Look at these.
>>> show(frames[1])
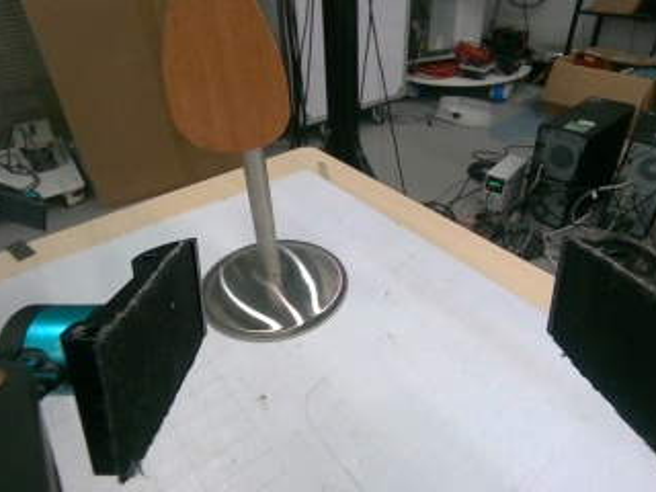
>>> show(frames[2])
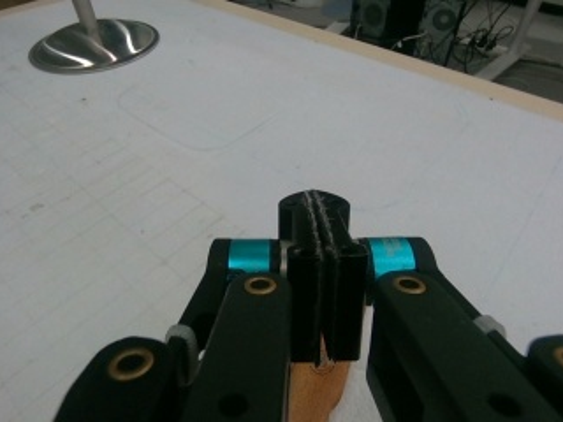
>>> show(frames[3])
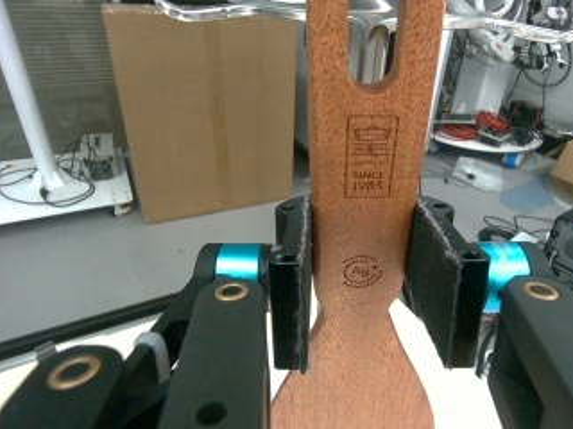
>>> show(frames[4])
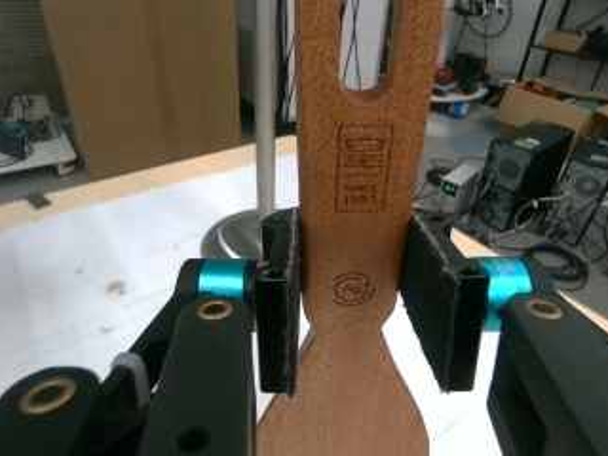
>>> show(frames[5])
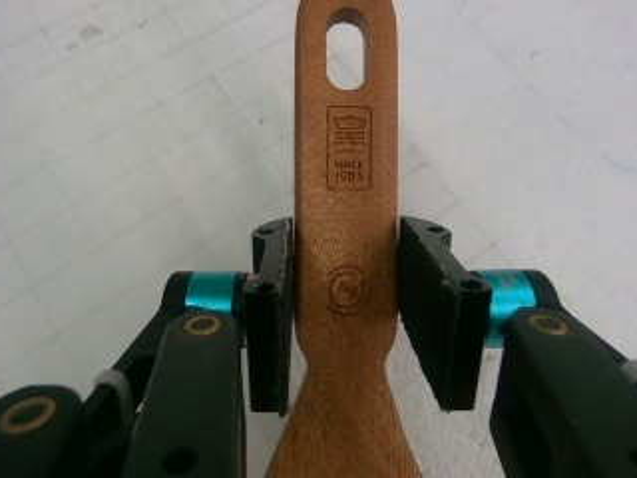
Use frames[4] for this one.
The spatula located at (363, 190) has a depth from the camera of 3.4in.
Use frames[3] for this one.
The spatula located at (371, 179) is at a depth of 3.5in.
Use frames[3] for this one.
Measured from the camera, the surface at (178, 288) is 58.7in away.
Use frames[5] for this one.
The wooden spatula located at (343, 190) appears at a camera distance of 3.5in.
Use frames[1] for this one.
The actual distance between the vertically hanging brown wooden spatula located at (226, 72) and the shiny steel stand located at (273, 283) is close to 8.6in.
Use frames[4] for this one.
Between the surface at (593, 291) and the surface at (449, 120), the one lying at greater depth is the surface at (449, 120).
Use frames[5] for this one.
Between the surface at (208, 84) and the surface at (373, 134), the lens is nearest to the surface at (373, 134).
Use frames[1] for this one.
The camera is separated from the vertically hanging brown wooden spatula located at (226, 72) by 10.7in.
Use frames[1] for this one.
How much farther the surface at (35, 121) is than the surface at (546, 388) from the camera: 69.2in.
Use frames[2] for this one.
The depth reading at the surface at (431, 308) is 2.5in.
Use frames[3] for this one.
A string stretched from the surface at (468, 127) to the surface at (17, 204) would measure 104.0in.
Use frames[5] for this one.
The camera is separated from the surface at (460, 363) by 2.9in.
